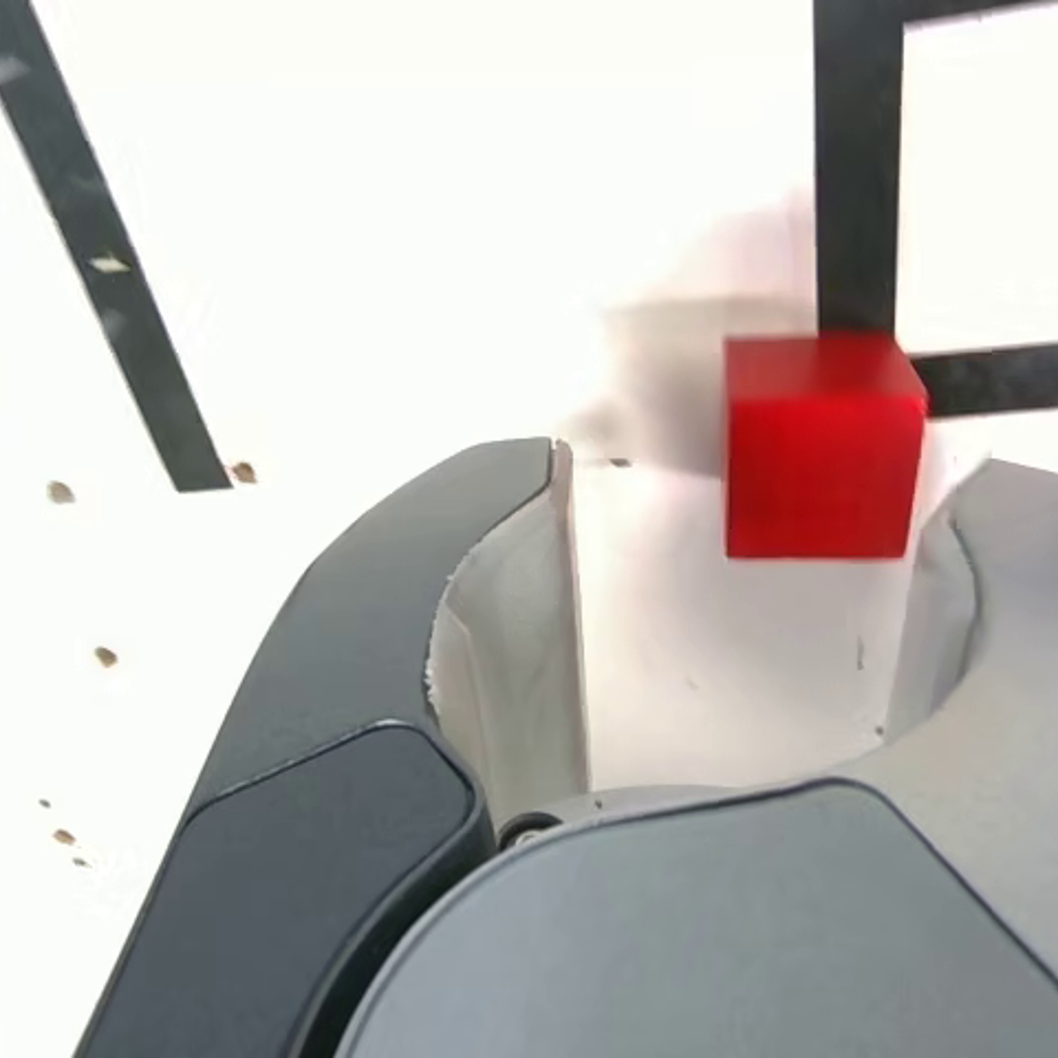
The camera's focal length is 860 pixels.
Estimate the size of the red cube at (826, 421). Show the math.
True size ≈ 5.3 cm
Endpoints: (826, 336), (826, 556)
Size in the image = 556 - 336 = 220 px
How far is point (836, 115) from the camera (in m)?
0.184
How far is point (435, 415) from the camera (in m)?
0.235
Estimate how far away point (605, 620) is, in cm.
26.4
